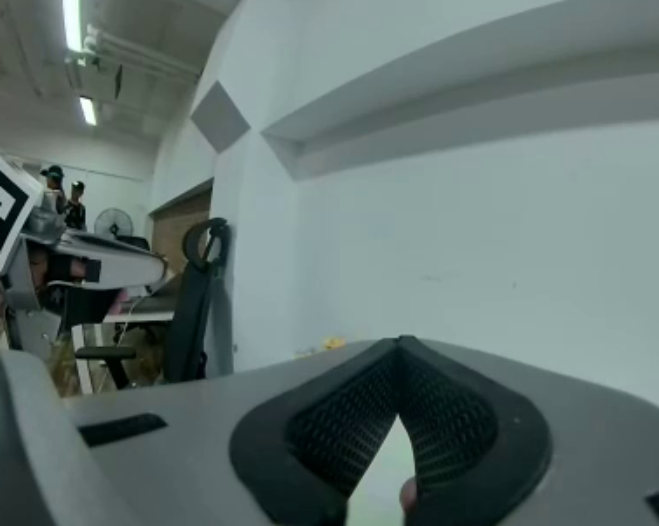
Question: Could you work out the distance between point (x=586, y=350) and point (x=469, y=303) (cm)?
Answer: 22.9 centimeters

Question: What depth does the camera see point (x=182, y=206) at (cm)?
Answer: The depth is 275.7 centimeters.

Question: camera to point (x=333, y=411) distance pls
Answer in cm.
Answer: That's 8.2 centimeters.

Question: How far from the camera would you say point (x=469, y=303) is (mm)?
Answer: Depth: 469 millimeters.

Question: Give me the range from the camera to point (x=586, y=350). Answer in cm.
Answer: The camera is 30.3 centimeters from point (x=586, y=350).

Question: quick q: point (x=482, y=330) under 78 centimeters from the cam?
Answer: Yes

